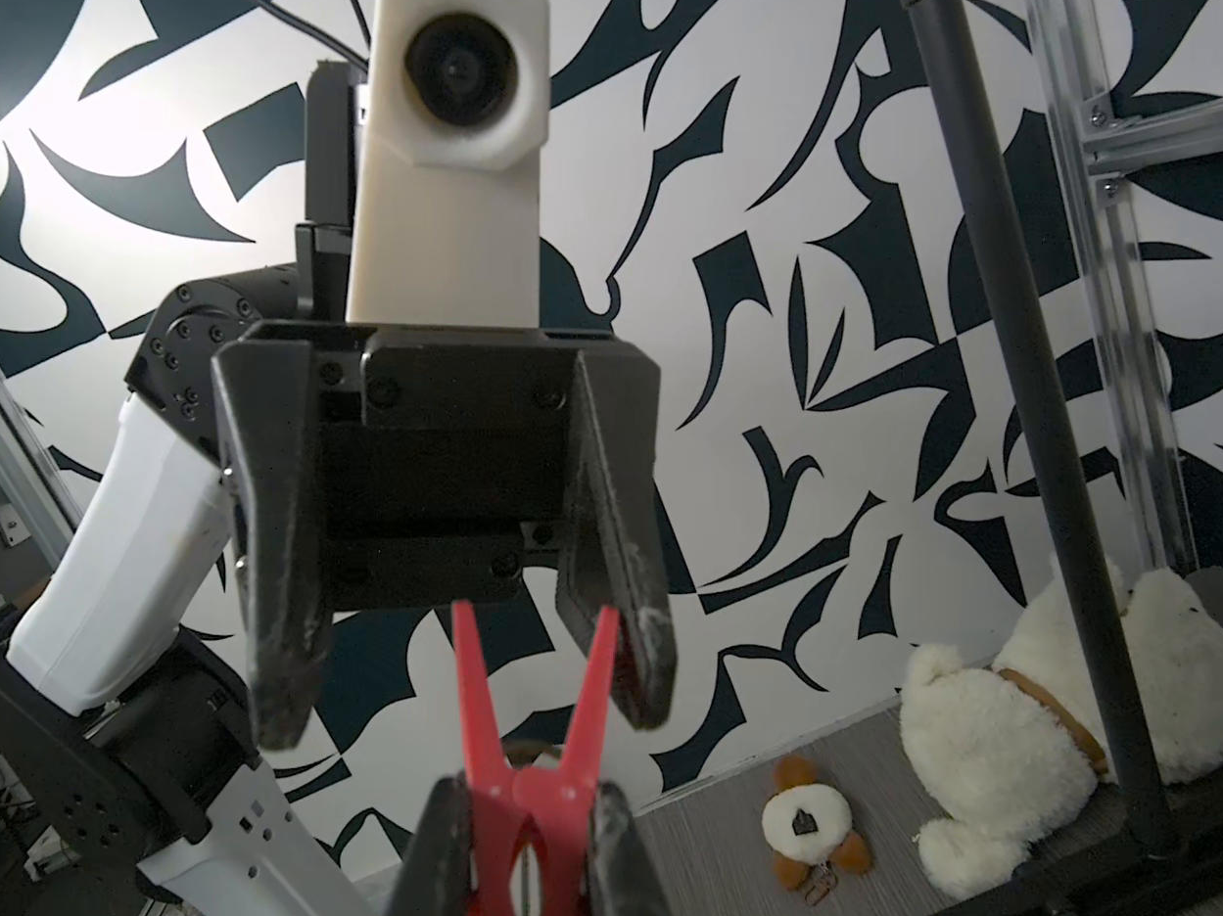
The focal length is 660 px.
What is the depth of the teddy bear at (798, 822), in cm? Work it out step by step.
True size ≈ 7.4 cm
Edge pixels: (763, 833), (848, 807)
Size in the image = √((848 - 763)² + (833 - 807)²) = 89 px
Depth = focal length × true size / size in the image = 660 × 7.4 / 89 = 54.9 cm
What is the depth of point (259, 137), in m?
0.578
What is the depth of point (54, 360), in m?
0.614
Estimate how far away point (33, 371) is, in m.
0.616
